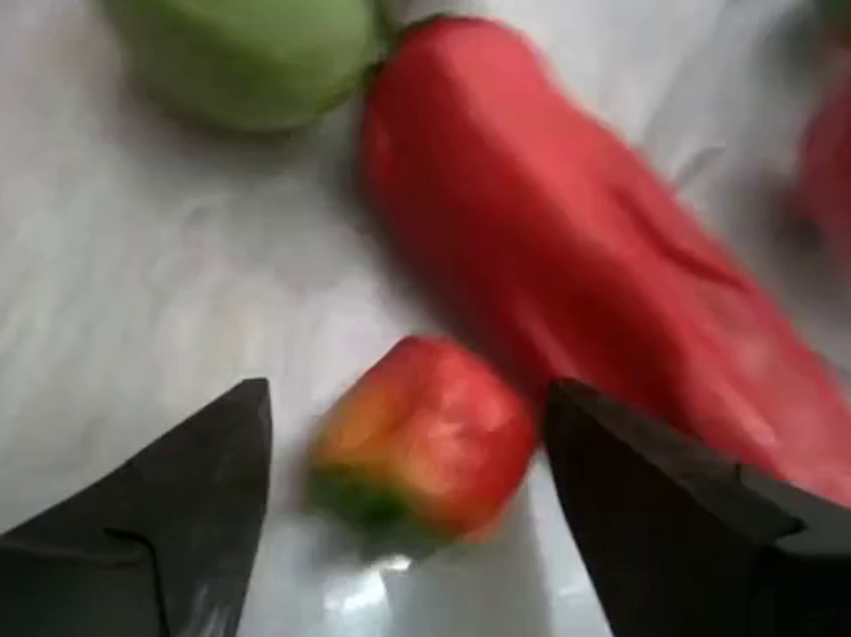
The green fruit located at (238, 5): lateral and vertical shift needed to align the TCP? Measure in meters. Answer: Left: 0.027 metres, up: 0.063 metres.
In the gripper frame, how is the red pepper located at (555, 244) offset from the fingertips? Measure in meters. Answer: Right: 0.023 metres, up: 0.027 metres, forward: 0.006 metres.
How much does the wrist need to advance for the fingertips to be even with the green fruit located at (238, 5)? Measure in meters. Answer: 0.016 metres.
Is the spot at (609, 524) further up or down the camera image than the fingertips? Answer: Down.
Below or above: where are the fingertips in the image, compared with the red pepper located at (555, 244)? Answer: Below.
